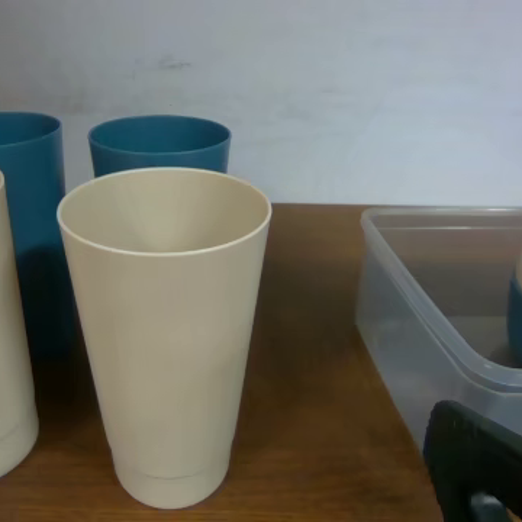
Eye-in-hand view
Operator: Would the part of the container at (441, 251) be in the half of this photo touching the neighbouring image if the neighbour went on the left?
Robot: No.
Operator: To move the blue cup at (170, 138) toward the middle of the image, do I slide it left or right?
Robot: Right.
